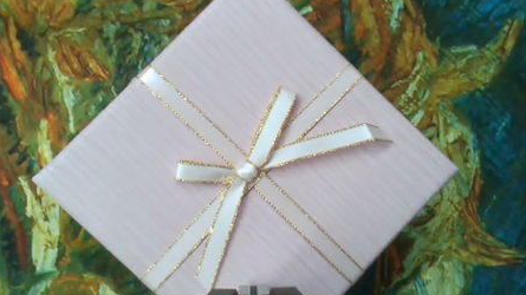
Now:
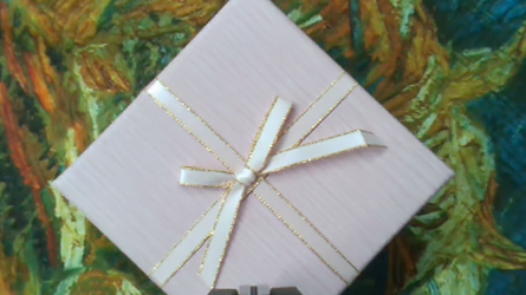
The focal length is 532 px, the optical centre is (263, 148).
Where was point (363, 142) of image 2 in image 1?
[370, 136]
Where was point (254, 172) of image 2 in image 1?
[256, 167]
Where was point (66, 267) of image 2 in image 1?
[38, 271]
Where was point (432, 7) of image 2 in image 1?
[421, 2]
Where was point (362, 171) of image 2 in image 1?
[364, 167]
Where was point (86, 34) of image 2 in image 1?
[63, 17]
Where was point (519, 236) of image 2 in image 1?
[502, 233]
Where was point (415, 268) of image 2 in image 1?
[402, 266]
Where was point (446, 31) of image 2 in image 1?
[434, 27]
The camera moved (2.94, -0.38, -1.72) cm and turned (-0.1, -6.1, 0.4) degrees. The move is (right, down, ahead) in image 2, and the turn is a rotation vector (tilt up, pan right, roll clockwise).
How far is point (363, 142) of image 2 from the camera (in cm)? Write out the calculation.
Match in image 1: (370, 136)
Lens distortion: small
Without the rotation = (370, 136) rotated by (0.1, 6.1, -0.4) degrees = (430, 134)
Disparity in x = 430 - 363 = 67 px
Pixels from centre = 430 - 263 = 167 px
Depth = (focal length * move right - pixels from centre * move ahead) / disparity = (532 * 2.94 - 167 * (-1.72)) / 67 = (1564.08 - (-287.24)) / 67 = 1851.32 / 67 = 27.6 cm
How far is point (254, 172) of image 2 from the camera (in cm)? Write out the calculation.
Match in image 1: (256, 167)
Lens distortion: small
Without the rotation = (256, 167) rotated by (0.1, 6.1, -0.4) degrees = (313, 166)
Disparity in x = 313 - 254 = 59 px
Pixels from centre = 313 - 263 = 50 px
Depth = (focal length * move right - pixels from centre * move ahead) / disparity = (532 * 2.94 - 50 * (-1.72)) / 59 = (1564.08 - (-86)) / 59 = 1650.08 / 59 = 28.0 cm
